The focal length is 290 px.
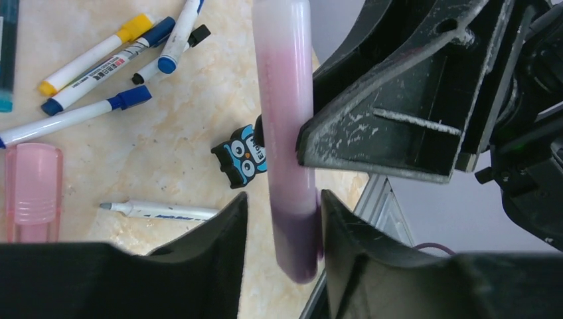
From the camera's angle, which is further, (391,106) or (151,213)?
(151,213)

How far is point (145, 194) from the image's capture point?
23.3 centimetres

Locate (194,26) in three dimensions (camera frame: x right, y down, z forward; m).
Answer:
(-0.098, -0.141, 0.303)

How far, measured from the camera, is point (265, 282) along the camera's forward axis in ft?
1.030

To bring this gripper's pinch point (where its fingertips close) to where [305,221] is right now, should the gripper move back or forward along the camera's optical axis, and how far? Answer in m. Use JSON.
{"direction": "back", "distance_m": 0.033}

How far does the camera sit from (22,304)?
0.099ft

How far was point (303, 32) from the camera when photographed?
93 millimetres

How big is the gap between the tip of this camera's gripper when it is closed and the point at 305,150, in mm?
54

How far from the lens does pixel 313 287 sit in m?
0.374

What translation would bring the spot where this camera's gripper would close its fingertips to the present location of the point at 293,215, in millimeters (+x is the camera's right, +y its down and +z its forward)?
(3, 3, -35)

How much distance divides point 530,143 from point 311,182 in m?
0.171

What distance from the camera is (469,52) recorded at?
0.124 metres

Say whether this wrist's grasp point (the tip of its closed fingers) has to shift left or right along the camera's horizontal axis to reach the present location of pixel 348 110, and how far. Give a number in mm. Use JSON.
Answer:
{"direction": "right", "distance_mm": 23}

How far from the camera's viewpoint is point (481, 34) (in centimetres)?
12.3

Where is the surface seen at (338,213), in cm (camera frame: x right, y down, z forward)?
(2.0, 2.0, 10.8)

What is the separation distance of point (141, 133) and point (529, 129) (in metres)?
0.288

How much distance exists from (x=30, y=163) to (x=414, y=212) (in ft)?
2.135

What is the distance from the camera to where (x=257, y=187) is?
0.331 m

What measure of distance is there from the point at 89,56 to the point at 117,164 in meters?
0.082

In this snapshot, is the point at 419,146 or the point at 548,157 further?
the point at 548,157

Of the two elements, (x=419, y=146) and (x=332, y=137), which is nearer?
(x=332, y=137)

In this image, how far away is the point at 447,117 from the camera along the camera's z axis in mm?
129

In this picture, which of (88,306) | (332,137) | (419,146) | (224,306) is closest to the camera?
(88,306)

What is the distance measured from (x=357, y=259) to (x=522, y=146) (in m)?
0.192

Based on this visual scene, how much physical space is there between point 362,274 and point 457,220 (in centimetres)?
63.6

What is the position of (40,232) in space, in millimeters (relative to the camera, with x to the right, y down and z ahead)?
(-146, 43, 169)

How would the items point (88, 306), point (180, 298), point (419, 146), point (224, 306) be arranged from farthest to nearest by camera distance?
1. point (419, 146)
2. point (224, 306)
3. point (180, 298)
4. point (88, 306)
